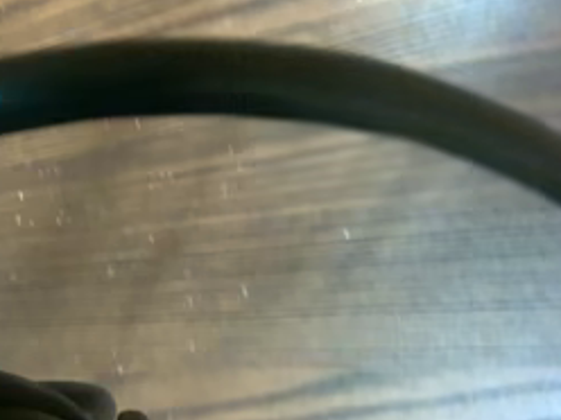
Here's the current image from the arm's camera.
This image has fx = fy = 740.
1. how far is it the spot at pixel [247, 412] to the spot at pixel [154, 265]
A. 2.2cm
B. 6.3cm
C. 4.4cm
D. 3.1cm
B
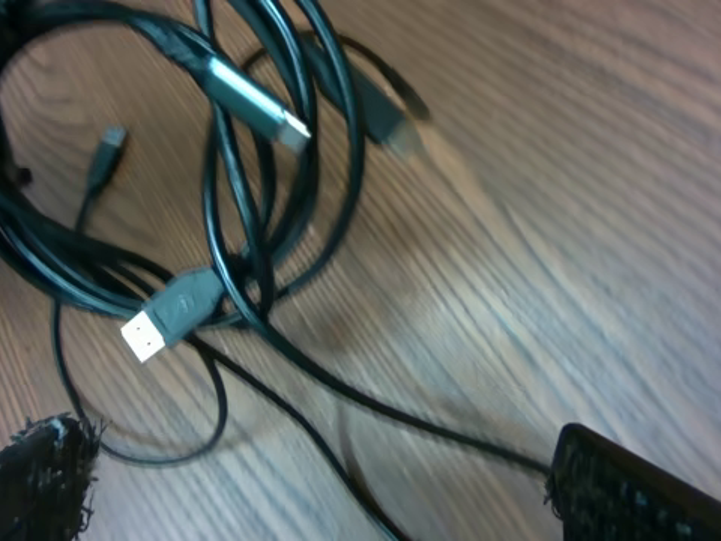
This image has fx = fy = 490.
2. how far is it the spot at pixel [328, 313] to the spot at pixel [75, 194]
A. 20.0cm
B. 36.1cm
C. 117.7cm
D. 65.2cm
A
